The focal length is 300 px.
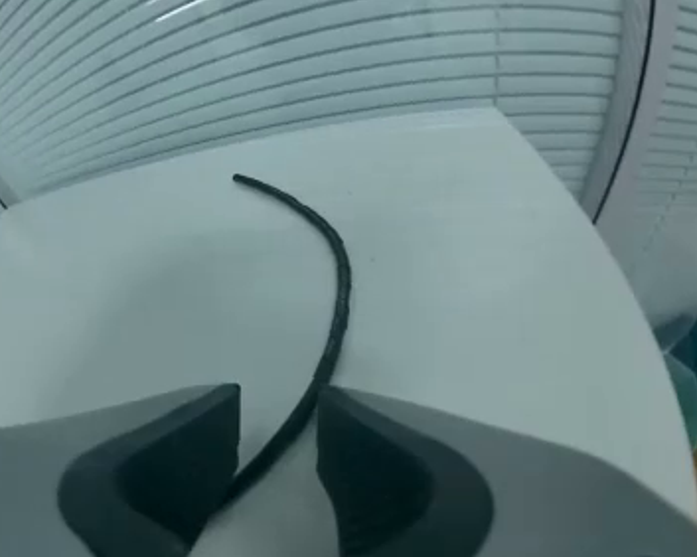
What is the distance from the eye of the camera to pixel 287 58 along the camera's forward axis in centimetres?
24.0

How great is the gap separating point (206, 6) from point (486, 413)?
367mm

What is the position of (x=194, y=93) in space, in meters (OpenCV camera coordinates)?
(-0.166, -0.206, 0.262)

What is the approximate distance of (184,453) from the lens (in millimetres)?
67

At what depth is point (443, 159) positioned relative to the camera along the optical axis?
0.205 meters

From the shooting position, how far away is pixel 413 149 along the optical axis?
21.7 centimetres

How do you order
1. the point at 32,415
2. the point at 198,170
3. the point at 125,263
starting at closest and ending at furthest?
the point at 32,415 → the point at 125,263 → the point at 198,170

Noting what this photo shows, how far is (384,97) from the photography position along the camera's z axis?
0.274m

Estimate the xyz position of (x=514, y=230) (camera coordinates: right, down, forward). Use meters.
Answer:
(0.092, -0.025, 0.157)

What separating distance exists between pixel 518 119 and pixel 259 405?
0.358 m

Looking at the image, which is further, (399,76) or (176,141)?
(176,141)

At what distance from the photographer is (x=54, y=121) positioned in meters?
0.263

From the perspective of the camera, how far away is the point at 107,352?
0.432 ft

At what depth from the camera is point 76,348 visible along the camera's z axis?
13.4 centimetres

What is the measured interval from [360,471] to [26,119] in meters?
0.599

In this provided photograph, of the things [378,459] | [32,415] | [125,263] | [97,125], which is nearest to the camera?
[378,459]

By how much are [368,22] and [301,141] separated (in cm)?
13.0

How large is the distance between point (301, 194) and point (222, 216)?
2.34 inches

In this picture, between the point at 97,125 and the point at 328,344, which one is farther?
the point at 97,125

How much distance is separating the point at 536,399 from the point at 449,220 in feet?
0.331

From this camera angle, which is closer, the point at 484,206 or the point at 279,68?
the point at 484,206

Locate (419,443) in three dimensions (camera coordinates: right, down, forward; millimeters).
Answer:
(19, 41, 71)

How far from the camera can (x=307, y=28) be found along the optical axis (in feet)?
0.718
